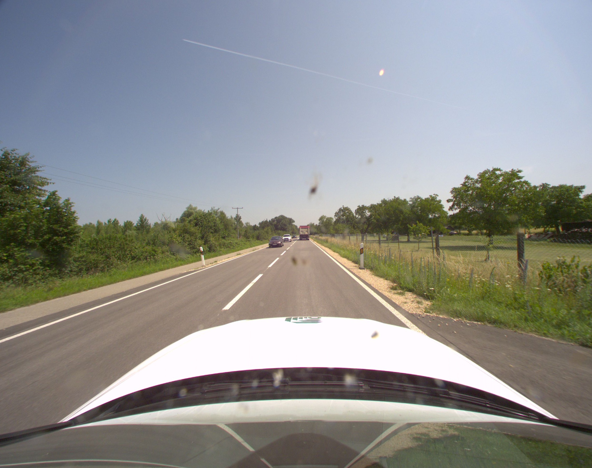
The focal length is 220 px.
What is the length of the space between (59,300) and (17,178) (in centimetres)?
706

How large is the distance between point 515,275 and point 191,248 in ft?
64.9

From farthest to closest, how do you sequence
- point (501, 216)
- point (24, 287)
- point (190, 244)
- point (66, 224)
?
point (501, 216), point (190, 244), point (66, 224), point (24, 287)

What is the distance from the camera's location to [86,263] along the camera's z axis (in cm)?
1058

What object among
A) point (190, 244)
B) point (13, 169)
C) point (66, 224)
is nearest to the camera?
point (66, 224)

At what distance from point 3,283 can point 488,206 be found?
34372 mm

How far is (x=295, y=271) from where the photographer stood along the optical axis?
9.20m

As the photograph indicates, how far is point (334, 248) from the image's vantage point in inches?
861

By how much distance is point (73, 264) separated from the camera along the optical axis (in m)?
10.2

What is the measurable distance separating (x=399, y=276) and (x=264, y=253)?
45.8ft

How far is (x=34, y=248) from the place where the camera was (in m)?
8.50

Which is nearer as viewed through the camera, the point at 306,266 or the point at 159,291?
the point at 159,291

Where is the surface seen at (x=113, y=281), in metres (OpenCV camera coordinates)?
(-8.20, 2.12, 9.71)

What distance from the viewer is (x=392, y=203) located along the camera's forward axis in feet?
140

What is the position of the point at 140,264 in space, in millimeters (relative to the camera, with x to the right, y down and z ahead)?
(-9174, 1782, 12732)

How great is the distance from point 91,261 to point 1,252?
295 cm

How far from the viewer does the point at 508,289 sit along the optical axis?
15.3ft

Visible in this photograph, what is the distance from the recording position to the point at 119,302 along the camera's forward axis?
5.78 metres

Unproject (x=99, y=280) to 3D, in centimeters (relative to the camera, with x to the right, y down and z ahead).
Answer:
(-850, 202, 939)

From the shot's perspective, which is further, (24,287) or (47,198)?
(47,198)

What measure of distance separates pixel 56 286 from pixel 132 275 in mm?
2723

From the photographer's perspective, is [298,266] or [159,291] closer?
[159,291]

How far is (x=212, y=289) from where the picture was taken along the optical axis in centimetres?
647
